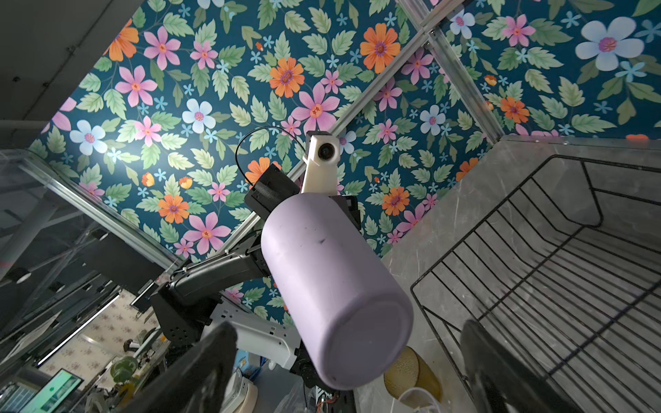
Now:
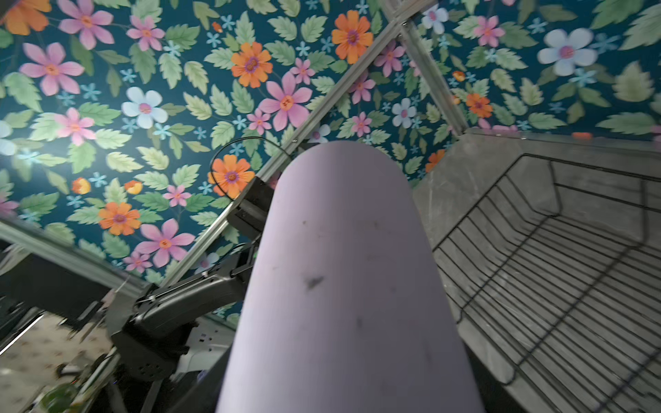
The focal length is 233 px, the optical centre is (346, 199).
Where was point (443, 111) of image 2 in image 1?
[476, 118]
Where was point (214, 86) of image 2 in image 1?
[254, 96]
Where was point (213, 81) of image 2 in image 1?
[253, 93]
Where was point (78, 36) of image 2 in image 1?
[155, 60]
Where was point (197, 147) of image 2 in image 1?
[238, 149]
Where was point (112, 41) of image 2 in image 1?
[178, 63]
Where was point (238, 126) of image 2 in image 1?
[272, 132]
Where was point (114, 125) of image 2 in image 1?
[175, 130]
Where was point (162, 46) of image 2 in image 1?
[215, 65]
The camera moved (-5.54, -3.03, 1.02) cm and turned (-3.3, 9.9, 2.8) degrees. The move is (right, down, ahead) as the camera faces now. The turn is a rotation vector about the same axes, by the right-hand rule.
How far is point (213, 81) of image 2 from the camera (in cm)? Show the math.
Same point in image 1: (253, 93)
Lens distortion: small, but non-square pixels can throw off triangulation
Depth by eye ~ 59.2 cm
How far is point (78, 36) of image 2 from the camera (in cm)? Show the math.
Same point in image 1: (155, 60)
Lens distortion: small, but non-square pixels can throw off triangulation
Depth by eye ~ 50.0 cm
